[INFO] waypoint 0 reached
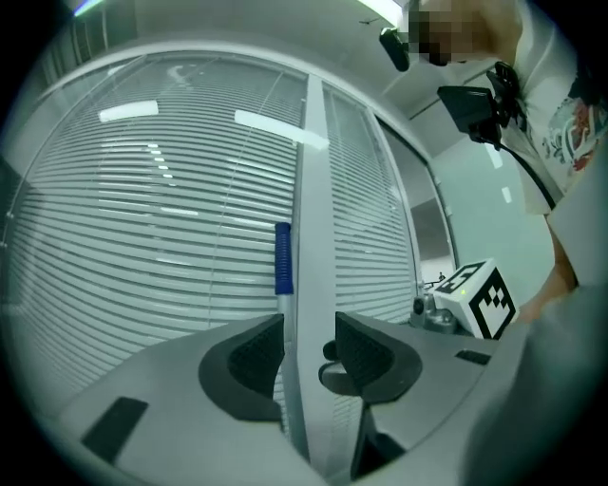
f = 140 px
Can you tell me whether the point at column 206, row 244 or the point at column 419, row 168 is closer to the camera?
The point at column 206, row 244.
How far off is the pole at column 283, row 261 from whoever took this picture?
240 mm or so.
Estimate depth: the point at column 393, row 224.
Approximately 513 mm.
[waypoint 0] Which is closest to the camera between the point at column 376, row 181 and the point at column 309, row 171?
Going with the point at column 309, row 171.
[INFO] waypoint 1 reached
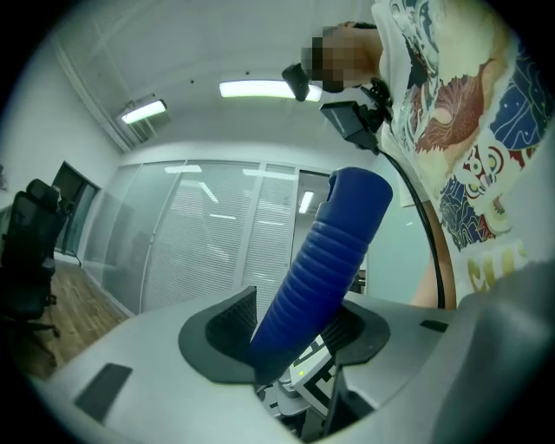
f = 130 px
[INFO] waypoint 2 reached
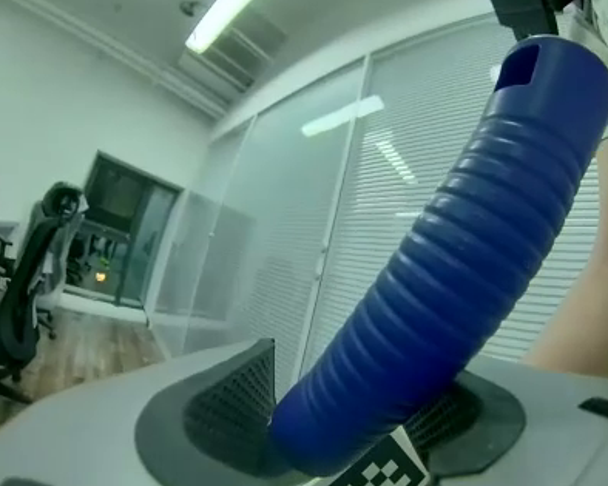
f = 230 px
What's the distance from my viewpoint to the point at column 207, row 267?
Approximately 1734 mm.
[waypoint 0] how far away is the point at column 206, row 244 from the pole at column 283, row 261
Roughly 157 mm in a straight line.
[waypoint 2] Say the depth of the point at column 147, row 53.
It's roughly 2040 mm from the lens.
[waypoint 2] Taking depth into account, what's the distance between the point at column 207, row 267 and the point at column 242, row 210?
My estimate is 547 mm.
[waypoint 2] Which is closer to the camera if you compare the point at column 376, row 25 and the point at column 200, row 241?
I'd say the point at column 376, row 25.
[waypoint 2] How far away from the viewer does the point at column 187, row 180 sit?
The point at column 187, row 180 sits about 2969 mm away.
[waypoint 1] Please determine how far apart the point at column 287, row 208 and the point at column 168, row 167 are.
They're about 2152 mm apart.
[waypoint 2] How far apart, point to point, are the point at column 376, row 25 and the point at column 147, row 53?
I'd say 2702 mm.
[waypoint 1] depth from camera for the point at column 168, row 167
Looks like 1728 mm.
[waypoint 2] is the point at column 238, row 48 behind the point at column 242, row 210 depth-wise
yes
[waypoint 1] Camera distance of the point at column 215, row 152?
Its depth is about 1819 mm.
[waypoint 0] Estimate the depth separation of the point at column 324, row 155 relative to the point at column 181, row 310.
Close to 228 mm.
